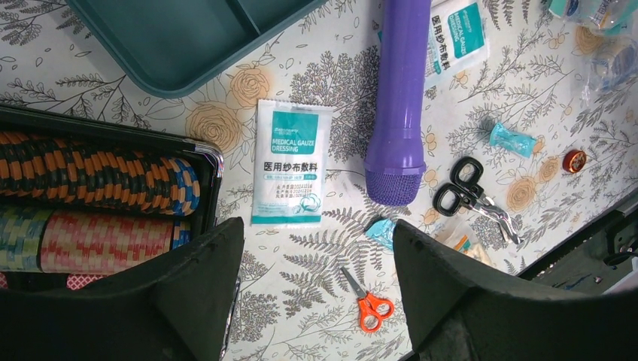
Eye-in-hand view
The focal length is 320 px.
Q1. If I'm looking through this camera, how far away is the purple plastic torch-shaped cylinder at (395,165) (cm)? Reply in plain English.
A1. Relative to the camera, the purple plastic torch-shaped cylinder at (395,165) sits at a depth of 24.0 centimeters.

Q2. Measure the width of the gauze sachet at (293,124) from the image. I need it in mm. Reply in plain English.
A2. The physical width of the gauze sachet at (293,124) comes out to 57 millimeters.

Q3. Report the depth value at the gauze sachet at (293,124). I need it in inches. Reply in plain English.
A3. Relative to the camera, the gauze sachet at (293,124) sits at a depth of 9.8 inches.

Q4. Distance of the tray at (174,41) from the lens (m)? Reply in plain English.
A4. The distance between the lens and the tray at (174,41) is 0.208 meters.

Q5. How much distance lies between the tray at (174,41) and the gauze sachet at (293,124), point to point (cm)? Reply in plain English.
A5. The tray at (174,41) and the gauze sachet at (293,124) sit about 9.7 centimeters from each other.

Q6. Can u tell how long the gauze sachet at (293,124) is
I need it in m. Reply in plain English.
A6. Tip to tip, the gauze sachet at (293,124) measures about 0.101 meters.

